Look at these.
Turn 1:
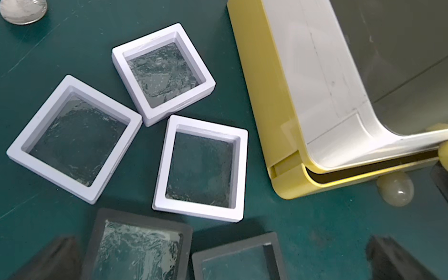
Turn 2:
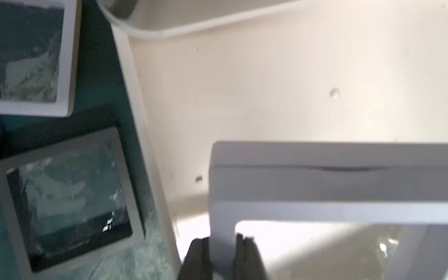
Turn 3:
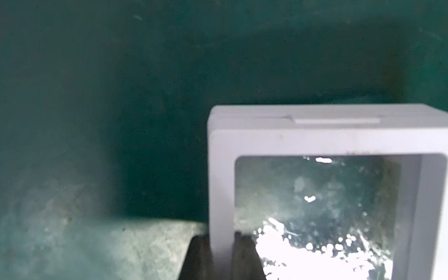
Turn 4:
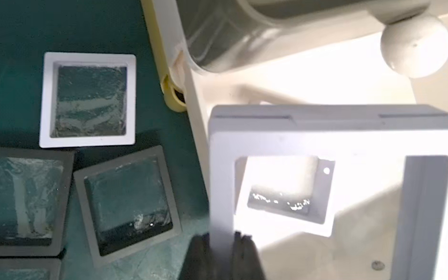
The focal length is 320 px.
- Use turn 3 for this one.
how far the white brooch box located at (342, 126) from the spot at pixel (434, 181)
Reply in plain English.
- It's about 33mm.
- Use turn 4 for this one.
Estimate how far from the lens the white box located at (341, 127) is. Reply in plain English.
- It's about 81mm away.
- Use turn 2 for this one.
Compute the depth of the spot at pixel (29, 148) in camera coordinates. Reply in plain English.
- The depth is 198mm.
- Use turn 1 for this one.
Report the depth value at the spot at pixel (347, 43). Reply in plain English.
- Looks like 171mm.
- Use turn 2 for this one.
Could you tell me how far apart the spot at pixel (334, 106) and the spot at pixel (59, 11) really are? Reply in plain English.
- 173mm or so.
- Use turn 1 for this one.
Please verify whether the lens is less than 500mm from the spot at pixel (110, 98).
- Yes
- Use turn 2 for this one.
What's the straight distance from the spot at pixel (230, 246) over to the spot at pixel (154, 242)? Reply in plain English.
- 155mm or so.
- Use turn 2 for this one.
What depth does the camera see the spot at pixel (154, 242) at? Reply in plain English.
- About 228mm.
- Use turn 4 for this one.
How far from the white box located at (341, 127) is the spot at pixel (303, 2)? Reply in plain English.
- About 34mm.
